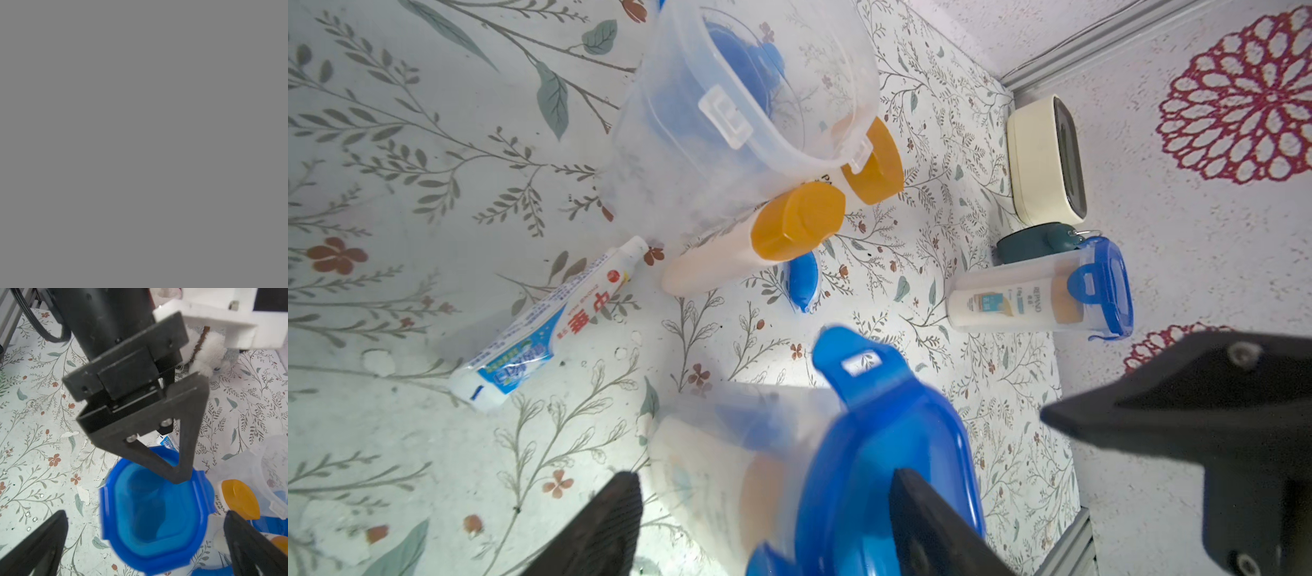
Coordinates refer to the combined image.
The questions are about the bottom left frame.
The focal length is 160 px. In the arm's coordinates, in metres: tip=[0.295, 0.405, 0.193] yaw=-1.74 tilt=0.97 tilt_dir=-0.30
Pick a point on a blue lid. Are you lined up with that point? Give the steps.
Blue lid: pixel (155, 527)
Spot straight below the gripper: (138, 521)
Offset right in the picture ~ 0.013 m
Offset up in the picture ~ -0.005 m
Picture right, in the arm's axes = (cos(yaw), sin(yaw)) = (cos(-1.74), sin(-1.74)) = (-0.168, -0.986)
Picture up, in the arm's axes = (-sin(yaw), cos(yaw)) = (0.986, -0.168)
Move = offset right * picture right + offset up * picture up = 0.013 * (-0.168, -0.986) + (-0.005) * (0.986, -0.168) = (-0.007, -0.012) m
New position = tip + move = (0.295, 0.405) + (-0.007, -0.012) = (0.288, 0.393) m
Distance to move = sqrt((-0.007)**2 + (-0.012)**2) = 0.014 m
Lined up (within 0.02 m)? 0.014 < 0.02, so yes
